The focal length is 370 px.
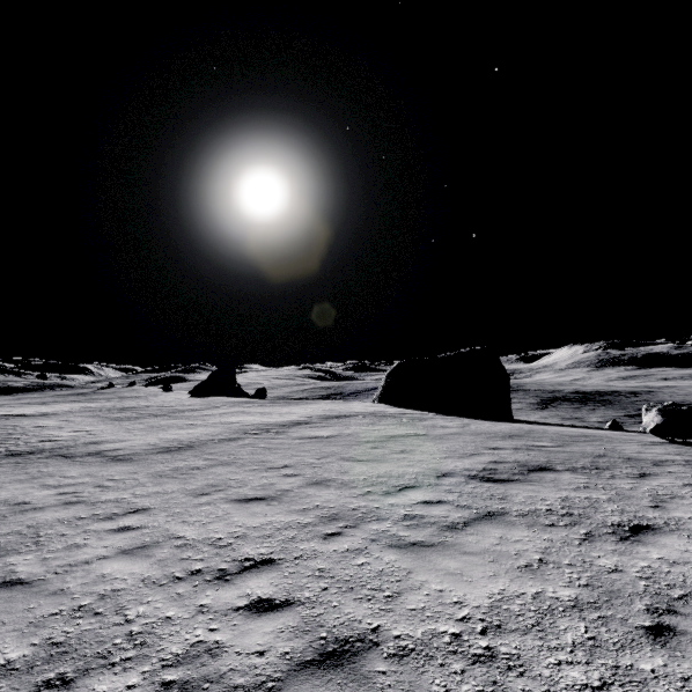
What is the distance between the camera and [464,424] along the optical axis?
18.3 m

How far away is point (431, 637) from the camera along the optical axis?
360cm

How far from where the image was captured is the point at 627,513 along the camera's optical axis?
6.47m

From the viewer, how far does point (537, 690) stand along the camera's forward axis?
2.94 metres

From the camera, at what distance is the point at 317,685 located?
3.08m

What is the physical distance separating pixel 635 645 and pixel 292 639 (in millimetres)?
3176

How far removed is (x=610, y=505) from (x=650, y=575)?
2.69 m

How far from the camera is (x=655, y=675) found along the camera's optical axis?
9.97 ft

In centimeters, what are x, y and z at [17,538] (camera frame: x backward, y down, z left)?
(-659, 353, 596)

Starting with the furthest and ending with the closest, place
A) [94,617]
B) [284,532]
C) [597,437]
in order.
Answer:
[597,437] > [284,532] > [94,617]

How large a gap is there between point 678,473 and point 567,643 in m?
8.13

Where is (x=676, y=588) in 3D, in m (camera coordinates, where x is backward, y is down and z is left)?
(-4.22, 2.75, -3.72)

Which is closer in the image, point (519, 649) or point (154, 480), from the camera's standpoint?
point (519, 649)

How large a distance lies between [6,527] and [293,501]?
18.6 ft

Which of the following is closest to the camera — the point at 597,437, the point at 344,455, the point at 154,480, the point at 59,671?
the point at 59,671

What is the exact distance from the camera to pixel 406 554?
530 centimetres

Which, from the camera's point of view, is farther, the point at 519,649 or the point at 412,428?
the point at 412,428

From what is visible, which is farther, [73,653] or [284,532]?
[284,532]

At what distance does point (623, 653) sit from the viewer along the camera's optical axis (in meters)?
3.29

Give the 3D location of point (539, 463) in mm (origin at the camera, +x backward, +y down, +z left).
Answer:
(-10395, 3316, -5389)

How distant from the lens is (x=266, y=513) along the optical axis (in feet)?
23.9

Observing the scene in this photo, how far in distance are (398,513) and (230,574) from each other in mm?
3217

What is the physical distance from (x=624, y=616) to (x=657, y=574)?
1.20m
